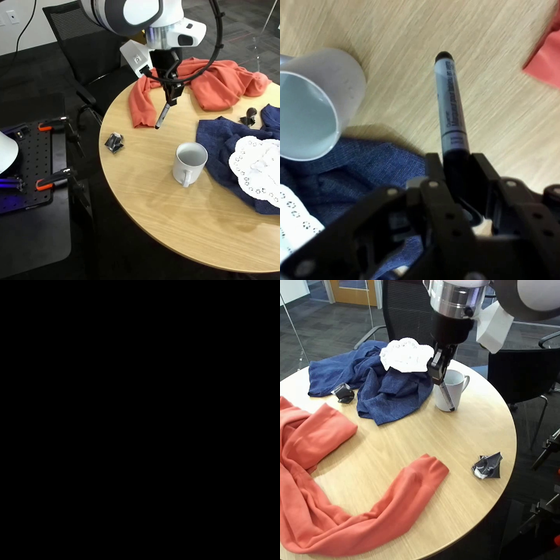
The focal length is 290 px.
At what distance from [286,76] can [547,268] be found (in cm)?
30.7

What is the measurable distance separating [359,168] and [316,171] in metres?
0.061

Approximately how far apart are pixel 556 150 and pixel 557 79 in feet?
0.347

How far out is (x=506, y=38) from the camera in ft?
1.077

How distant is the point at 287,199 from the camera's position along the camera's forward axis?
347 mm

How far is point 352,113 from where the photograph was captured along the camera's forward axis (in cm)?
30.4

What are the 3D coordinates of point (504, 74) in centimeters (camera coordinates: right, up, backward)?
(10.1, 7.9, -34.7)

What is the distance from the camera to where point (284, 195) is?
34.5 cm

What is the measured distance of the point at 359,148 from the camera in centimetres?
37.9

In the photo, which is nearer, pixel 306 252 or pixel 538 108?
pixel 306 252

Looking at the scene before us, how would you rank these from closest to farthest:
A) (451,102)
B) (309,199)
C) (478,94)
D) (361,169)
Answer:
(451,102), (478,94), (309,199), (361,169)

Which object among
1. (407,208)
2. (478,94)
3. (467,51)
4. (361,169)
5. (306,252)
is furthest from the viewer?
(361,169)

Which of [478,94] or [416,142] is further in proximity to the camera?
[416,142]

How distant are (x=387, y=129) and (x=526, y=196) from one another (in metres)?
0.287

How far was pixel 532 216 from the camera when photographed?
3.90 inches

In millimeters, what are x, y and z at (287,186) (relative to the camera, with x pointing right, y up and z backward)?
(-178, -63, -373)

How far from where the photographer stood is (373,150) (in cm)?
38.4

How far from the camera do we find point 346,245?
88 millimetres

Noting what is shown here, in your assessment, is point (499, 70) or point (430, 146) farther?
point (430, 146)

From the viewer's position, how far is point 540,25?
32.1 cm

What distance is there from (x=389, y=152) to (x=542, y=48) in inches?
8.85

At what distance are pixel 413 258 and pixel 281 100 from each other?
12.33 inches

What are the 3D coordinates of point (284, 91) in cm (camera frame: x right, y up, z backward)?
(-14.8, 5.3, -30.4)
